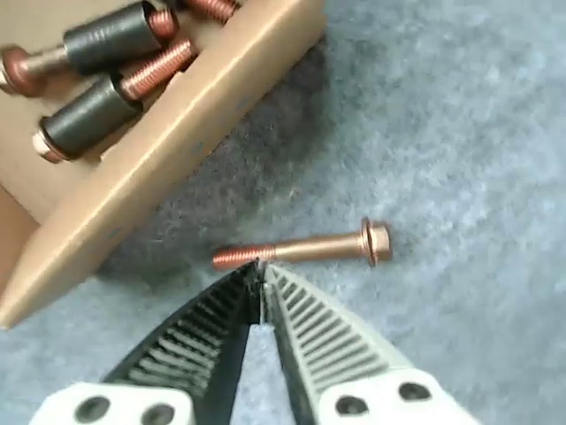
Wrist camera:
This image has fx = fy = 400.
**Question:** From this vantage point, how far off is the spot at (57, 178)?
(1) 184 mm (2) 310 mm
**Answer:** (1)

**Question:** What's the camera depth reading for the spot at (370, 208)?
(1) 110 mm (2) 161 mm (3) 75 mm
**Answer:** (2)

**Question:** The spot at (163, 50) and the spot at (149, 345): which of them is farther from the lens?
(1) the spot at (149, 345) (2) the spot at (163, 50)
**Answer:** (2)

**Question:** distance camera the spot at (89, 303)
(1) 199 mm (2) 340 mm (3) 116 mm (4) 68 mm
**Answer:** (1)

